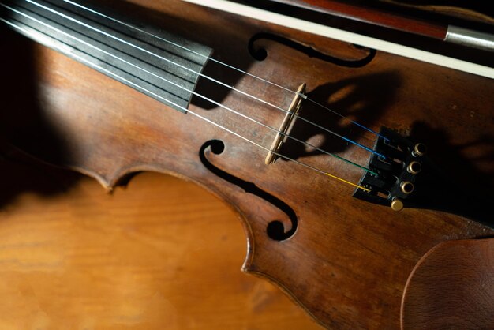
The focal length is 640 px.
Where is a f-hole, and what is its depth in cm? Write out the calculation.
Pixel: (307, 50)
Edge pixels: (248, 42), (372, 59)
Size in the image = sqrt((372 - 248)^2 + (59 - 42)^2) = 125 px
Actual size ≈ 6.1 cm
Depth = focal length * actual size / size in the image = 640 * 6.1 / 125 = 31.2 cm
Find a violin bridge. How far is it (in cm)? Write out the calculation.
Pixel: (286, 125)
Edge pixels: (267, 164), (305, 84)
Size in the image = sqrt((305 - 267)^2 + (164 - 84)^2) = 89 px
Actual size ≈ 4.2 cm
Depth = focal length * actual size / size in the image = 640 * 4.2 / 89 = 30.2 cm
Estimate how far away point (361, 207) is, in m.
0.30
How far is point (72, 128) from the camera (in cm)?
33.5
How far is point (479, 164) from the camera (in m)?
0.30
